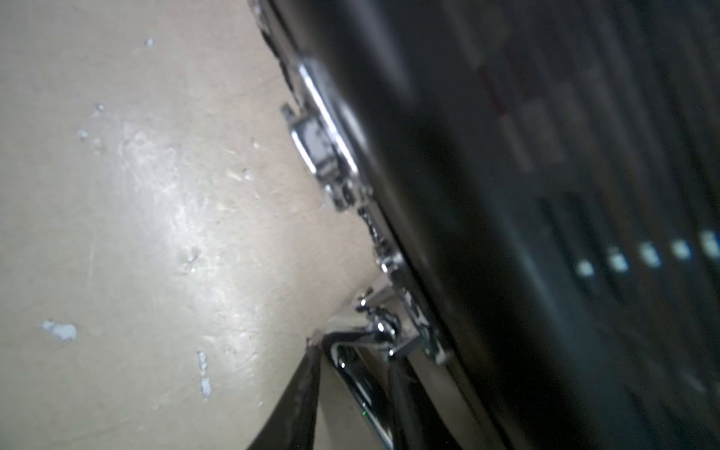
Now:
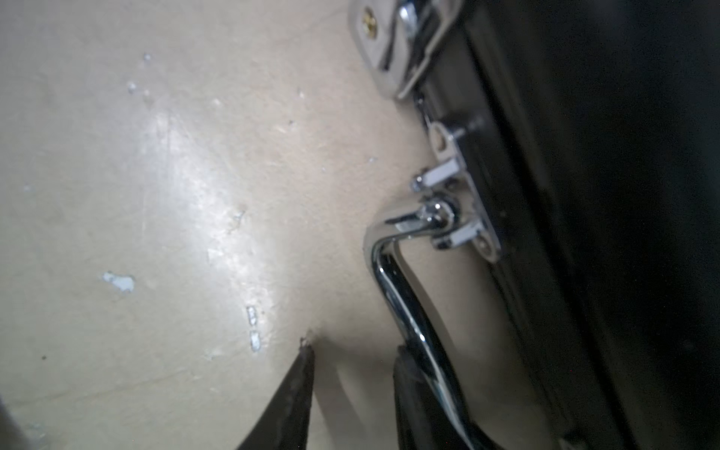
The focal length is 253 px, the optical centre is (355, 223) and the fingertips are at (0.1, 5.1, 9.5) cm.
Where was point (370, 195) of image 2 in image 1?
[323, 239]
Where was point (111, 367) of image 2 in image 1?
[46, 421]
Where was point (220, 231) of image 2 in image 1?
[171, 275]
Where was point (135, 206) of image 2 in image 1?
[82, 251]
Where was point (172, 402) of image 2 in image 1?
out of view
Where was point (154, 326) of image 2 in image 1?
[96, 375]
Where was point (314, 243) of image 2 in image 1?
[267, 286]
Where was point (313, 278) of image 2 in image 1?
[266, 321]
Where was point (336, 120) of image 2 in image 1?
[290, 168]
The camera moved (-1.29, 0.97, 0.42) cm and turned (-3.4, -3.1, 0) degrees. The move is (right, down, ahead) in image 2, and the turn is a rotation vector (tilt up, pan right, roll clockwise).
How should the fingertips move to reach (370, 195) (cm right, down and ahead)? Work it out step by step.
Same point in image 1: (323, 239)
Lens distortion: small
Without the rotation = (323, 239) rotated by (3.4, 3.1, 0) degrees = (337, 224)
Parallax in x = 337 - 370 = -33 px
Pixels from centre = 337 - 355 = -18 px
Depth = (focal length × move right - pixels from centre × move ahead) / parallax = (253 × (-1.29) - (-18) × 0.42) / (-33) = (-326.37 - (-7.56)) / (-33) = -318.81 / (-33) = 9.7 cm
Right of the camera = (x - centre x) × depth / focal length = (370 - 355) × 9.7 / 253 = 0.6 cm
Down from the camera = (y - centre y) × depth / focal length = (195 - 223) × 9.7 / 253 = -1.1 cm
Offset = (right, down, depth) - fingertips = (0.6, -1.1, 9.7) - (0.1, 5.1, 9.5) = (0.5, -6.2, 0.2) cm
Is that point where the fingertips would close? no
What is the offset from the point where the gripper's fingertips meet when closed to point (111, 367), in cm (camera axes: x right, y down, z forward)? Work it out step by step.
Same point in image 1: (46, 421)
Lens distortion: small
Without the rotation = (46, 421) rotated by (3.4, 3.1, 0) degrees = (89, 387)
Parallax in x = 89 - 111 = -22 px
Pixels from centre = 89 - 355 = -266 px
Depth = (focal length × move right - pixels from centre × move ahead) / parallax = (253 × (-1.29) - (-266) × 0.42) / (-22) = (-326.37 - (-111.72)) / (-22) = -214.65 / (-22) = 9.8 cm
Right of the camera ≈ -9.6 cm
Down from the camera ≈ 5.2 cm
Offset = (right, down, depth) - fingertips = (-9.6, 5.2, 9.8) - (0.1, 5.1, 9.5) = (-9.7, 0.1, 0.3) cm
Is that point where the fingertips would close? no
